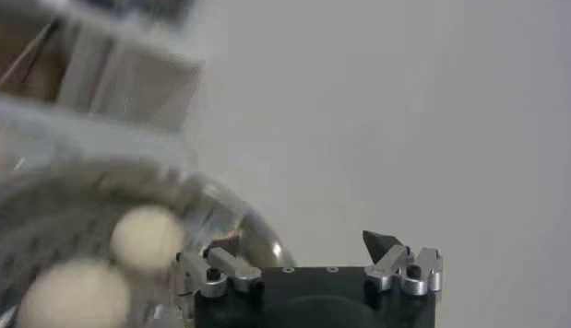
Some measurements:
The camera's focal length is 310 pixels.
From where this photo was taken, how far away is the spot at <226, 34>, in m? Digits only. 0.822
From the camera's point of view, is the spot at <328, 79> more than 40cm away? Yes.
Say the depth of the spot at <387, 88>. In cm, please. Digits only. 48.5
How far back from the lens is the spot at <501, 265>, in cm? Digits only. 33.8
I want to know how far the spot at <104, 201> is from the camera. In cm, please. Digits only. 35.8
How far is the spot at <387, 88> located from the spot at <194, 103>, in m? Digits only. 0.583
